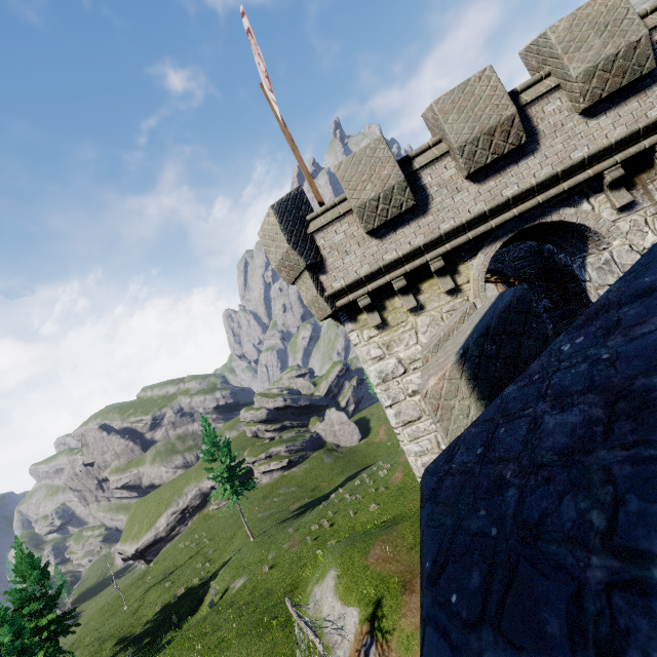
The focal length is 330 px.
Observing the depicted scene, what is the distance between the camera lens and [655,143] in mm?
6777

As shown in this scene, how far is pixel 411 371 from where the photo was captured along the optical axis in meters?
8.63

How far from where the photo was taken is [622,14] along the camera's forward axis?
638 centimetres

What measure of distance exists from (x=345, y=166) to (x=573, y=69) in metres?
4.89

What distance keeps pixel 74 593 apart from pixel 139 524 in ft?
95.8

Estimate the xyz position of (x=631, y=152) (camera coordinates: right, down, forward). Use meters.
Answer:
(6.35, -3.68, 6.87)

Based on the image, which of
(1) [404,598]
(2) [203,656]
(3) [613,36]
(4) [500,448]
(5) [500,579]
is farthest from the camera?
(2) [203,656]

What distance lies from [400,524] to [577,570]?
83.7 ft

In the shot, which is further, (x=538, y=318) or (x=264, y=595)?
(x=264, y=595)

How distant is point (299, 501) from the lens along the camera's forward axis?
154 feet

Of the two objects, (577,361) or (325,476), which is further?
(325,476)

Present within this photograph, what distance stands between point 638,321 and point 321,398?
255ft

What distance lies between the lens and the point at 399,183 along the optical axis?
25.0 ft

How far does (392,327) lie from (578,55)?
6.73 meters

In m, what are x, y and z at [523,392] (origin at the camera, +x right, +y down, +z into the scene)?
(0.72, 0.24, 1.22)

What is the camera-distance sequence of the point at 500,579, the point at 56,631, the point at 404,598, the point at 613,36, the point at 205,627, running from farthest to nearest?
the point at 56,631, the point at 205,627, the point at 404,598, the point at 613,36, the point at 500,579

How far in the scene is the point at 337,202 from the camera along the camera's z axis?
855cm

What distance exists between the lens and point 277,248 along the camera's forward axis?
8.83 m

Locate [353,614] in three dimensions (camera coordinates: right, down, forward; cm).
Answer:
(124, 1409, 1619)

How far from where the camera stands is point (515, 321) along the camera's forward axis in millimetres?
2865

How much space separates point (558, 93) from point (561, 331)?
10.5m

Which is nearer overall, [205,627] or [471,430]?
[471,430]

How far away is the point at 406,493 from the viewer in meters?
27.8
